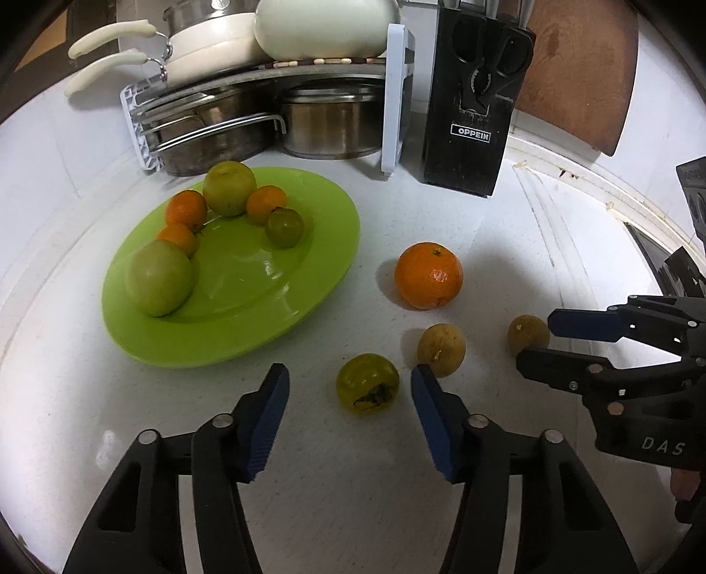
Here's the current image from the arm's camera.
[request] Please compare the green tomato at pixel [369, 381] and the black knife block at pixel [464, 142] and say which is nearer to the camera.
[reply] Closer: the green tomato
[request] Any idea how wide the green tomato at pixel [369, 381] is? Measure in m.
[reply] About 0.029m, judging by the image.
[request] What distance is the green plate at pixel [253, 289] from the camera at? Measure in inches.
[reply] About 6.7in from the camera.
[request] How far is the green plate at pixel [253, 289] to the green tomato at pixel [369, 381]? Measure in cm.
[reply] About 10.0cm apart.
